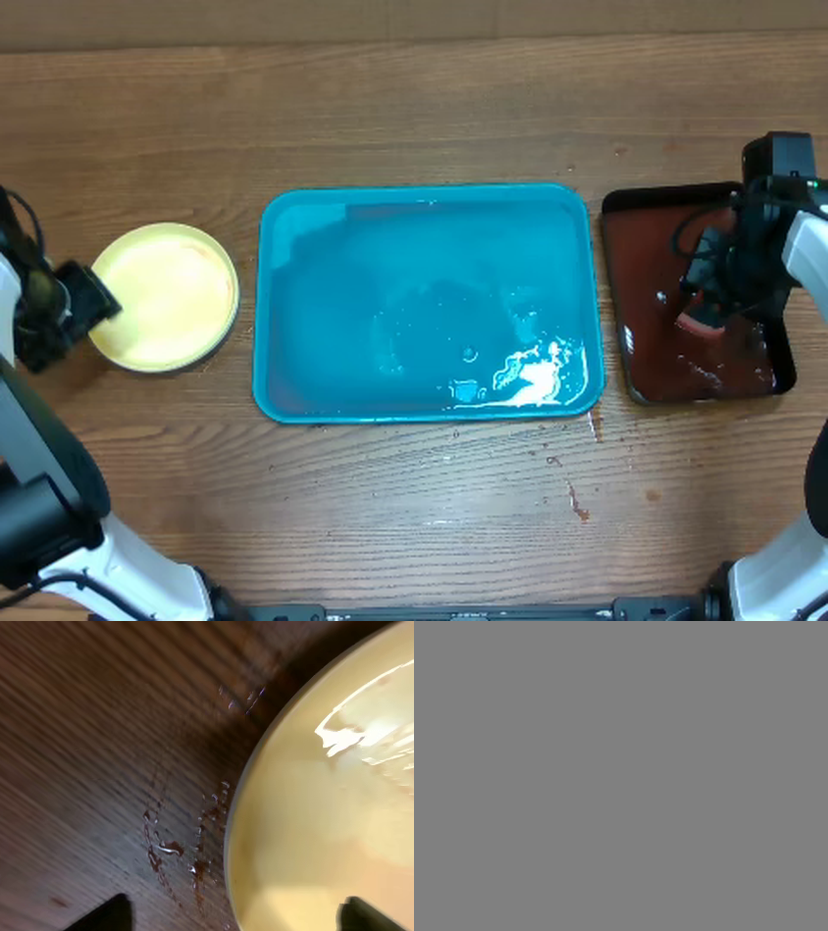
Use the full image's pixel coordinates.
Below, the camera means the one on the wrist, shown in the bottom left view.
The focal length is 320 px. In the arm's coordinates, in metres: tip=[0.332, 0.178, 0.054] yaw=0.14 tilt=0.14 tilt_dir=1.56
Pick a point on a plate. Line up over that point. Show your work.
Plate: at (315, 837)
Spot straight below the gripper: (234, 861)
Gap right in the image ~ 0.034 m
Gap up in the image ~ 0.004 m
Image right, in the arm's axes = (cos(yaw), sin(yaw)) = (cos(0.14), sin(0.14)) = (0.990, 0.140)
Image up, in the arm's axes = (-sin(yaw), cos(yaw)) = (-0.140, 0.990)
Move = gap right * image right + gap up * image up = 0.034 * (0.990, 0.140) + 0.004 * (-0.140, 0.990) = (0.033, 0.009) m
Target = tip + move = (0.332, 0.178) + (0.033, 0.009) = (0.365, 0.187) m
Length of the move = sqrt(0.033**2 + 0.009**2) = 0.034 m
Lined up to begin with (within 0.02 m)? 0.034 >= 0.02, so no
